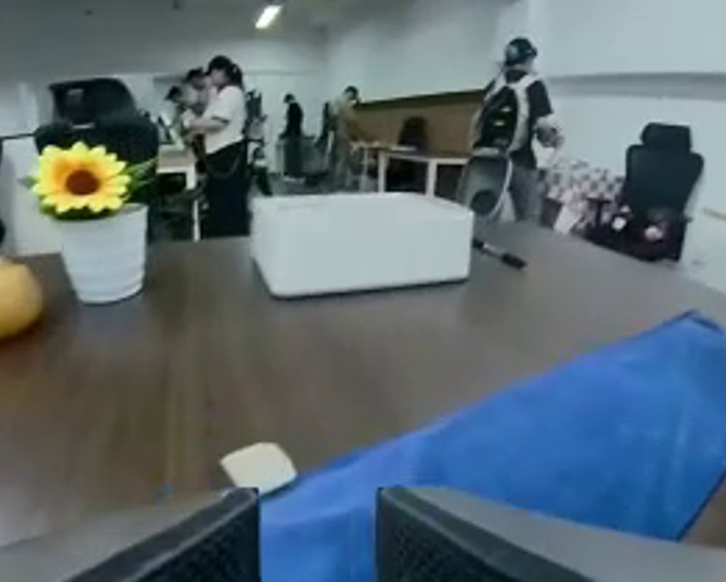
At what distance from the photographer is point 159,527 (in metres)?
0.079

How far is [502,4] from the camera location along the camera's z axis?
10.355 feet

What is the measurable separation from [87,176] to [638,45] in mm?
3234

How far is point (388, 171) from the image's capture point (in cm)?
472.9

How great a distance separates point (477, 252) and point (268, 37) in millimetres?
5596

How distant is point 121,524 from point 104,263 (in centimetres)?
40.2

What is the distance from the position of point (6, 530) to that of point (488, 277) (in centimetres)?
55.5

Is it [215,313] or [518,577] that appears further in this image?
[215,313]

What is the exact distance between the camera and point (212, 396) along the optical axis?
28.4 cm

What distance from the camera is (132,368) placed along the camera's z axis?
30.6 cm

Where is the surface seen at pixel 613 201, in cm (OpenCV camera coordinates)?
(164.8, -57.5, 255.9)

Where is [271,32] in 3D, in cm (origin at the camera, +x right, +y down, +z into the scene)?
(-115.4, -344.7, 494.8)

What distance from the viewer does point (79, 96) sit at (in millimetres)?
1179

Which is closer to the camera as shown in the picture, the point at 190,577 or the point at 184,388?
the point at 190,577

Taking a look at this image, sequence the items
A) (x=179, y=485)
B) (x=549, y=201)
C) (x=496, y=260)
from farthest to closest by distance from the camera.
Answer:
1. (x=549, y=201)
2. (x=496, y=260)
3. (x=179, y=485)

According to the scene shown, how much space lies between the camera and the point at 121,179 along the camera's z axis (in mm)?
381

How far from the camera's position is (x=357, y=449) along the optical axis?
24.6 cm

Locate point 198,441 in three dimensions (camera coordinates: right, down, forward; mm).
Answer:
(-100, 94, 239)

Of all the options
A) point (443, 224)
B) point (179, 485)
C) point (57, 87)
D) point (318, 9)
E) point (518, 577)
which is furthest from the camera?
point (318, 9)

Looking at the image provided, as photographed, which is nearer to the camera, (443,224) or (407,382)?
(407,382)

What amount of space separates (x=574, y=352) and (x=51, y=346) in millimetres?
482

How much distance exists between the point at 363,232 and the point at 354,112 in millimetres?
5459

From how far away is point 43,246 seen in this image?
212.8cm
